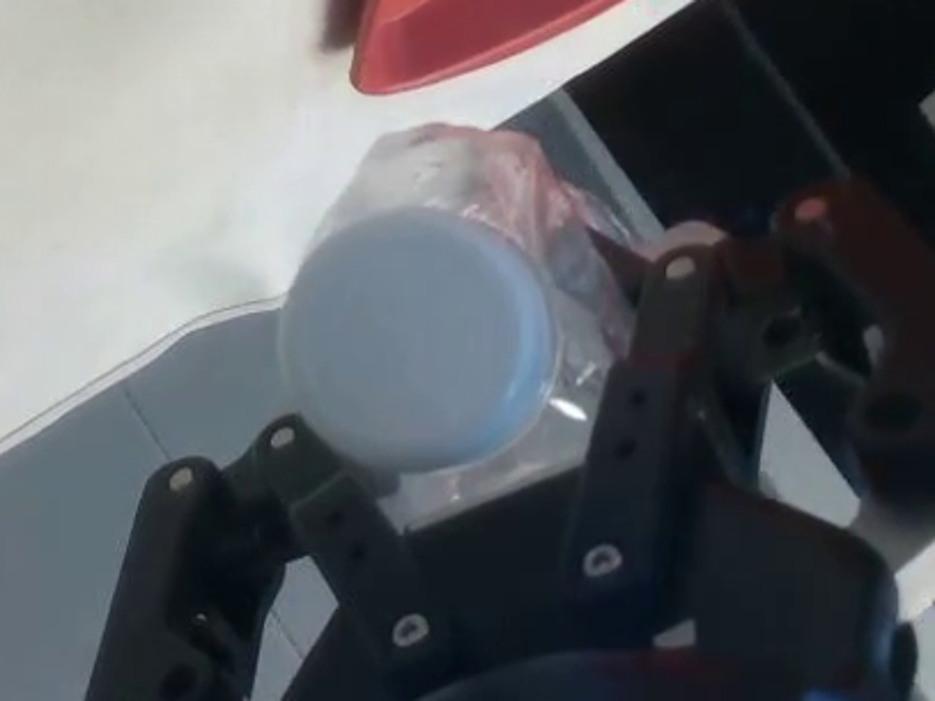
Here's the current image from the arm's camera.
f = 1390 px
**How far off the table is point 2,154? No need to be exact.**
0 inches

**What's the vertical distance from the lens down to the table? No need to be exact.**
5 inches

